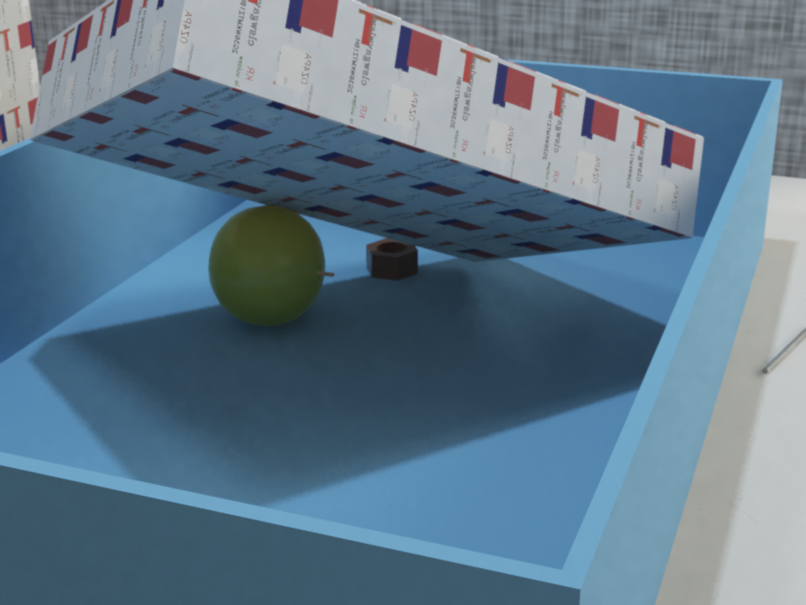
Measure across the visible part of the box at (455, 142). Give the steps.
True span ≈ 35.5 cm
Opposite edges: (59, 34), (695, 208)
Span in pixels = √((695 - 59)² + (208 - 34)²) = 659 px
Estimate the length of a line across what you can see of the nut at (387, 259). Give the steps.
True span ≈ 3.4 cm
Opposite edges: (366, 259), (417, 259)
Span in pixels = 417 - 366 = 51 px
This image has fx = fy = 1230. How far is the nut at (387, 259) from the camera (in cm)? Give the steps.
Depth = focal length × true span / span in pixels = 1230 × 3.4 / 51 = 82.0 cm
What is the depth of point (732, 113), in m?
0.849
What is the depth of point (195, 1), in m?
0.514
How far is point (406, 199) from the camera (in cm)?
67.9
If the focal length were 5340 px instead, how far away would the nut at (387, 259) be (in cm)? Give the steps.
Depth = focal length × true span / span in pixels = 5340 × 3.4 / 51 = 356.0 cm
